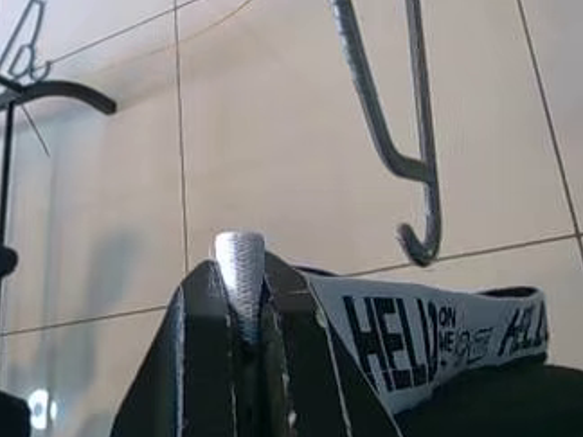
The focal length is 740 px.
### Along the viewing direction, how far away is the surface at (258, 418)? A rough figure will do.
Around 8 cm.

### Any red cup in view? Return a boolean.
False

